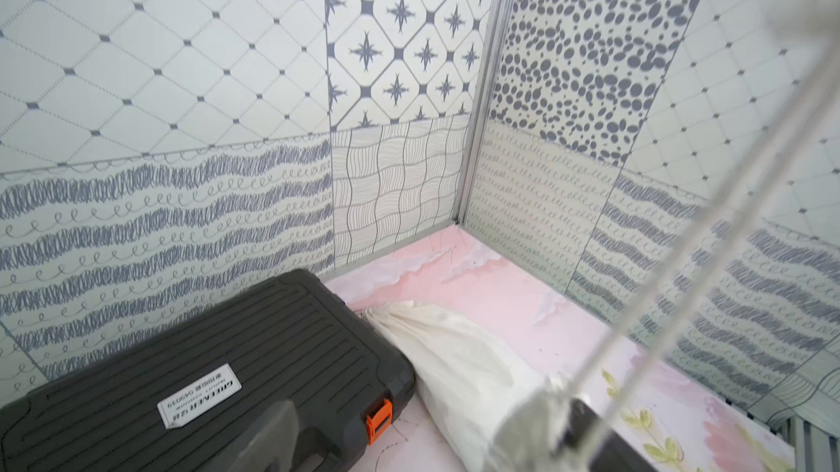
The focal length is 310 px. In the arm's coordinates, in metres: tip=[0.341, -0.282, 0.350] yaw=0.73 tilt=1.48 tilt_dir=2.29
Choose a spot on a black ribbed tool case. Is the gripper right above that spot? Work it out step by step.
Black ribbed tool case: pixel (180, 379)
Going straight down, the gripper lands: below the image
Error right in the image ≈ -0.260 m
Error up in the image ≈ 0.170 m
Image right, in the arm's axes = (cos(yaw), sin(yaw)) = (cos(0.73), sin(0.73)) = (0.745, 0.667)
Image up, in the arm's axes = (-sin(yaw), cos(yaw)) = (-0.667, 0.745)
Move = error right × image right + error up × image up = -0.260 × (0.745, 0.667) + 0.170 × (-0.667, 0.745) = (-0.307, -0.047) m
Target = tip + move = (0.341, -0.282) + (-0.307, -0.047) = (0.034, -0.329) m
Distance to move = √((-0.307)² + (-0.047)²) = 0.311 m
Lined up (within 0.02 m)? 0.311 ≥ 0.02, so no
